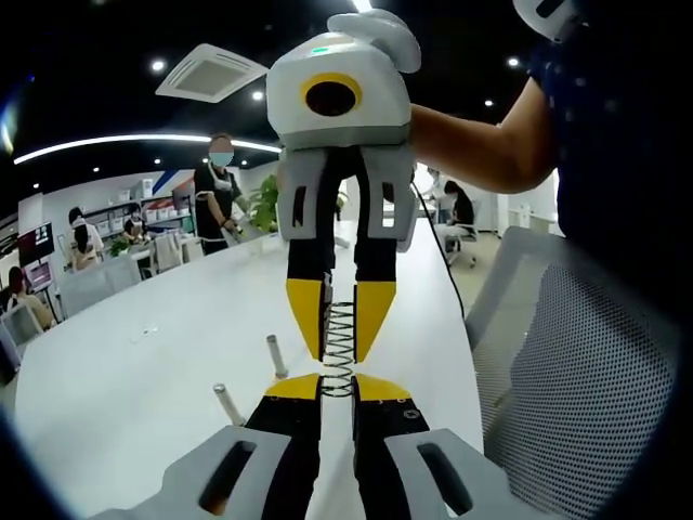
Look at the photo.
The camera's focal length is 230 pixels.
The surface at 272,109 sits 0.092 m from the camera.
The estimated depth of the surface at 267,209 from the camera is 0.807 m.
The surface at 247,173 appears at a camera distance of 5.109 m.
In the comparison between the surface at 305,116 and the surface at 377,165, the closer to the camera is the surface at 305,116.
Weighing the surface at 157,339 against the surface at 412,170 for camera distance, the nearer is the surface at 412,170.
